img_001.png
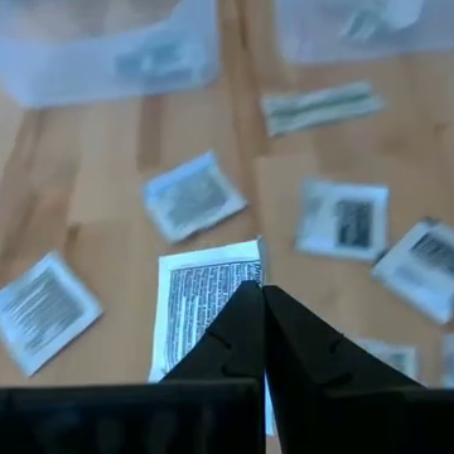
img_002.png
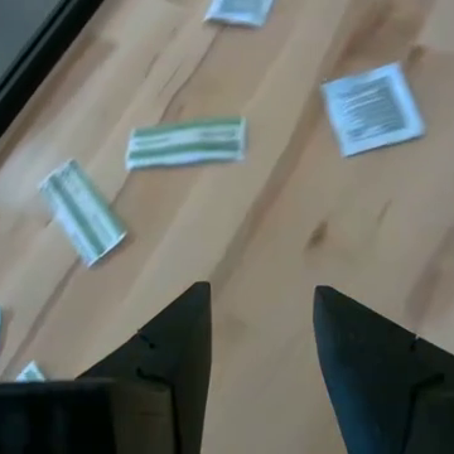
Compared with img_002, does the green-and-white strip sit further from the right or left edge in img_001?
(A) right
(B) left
(B) left
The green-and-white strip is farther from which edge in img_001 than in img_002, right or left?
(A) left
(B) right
(A) left
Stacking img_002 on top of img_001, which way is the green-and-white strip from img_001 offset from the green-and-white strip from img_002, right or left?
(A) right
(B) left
(A) right
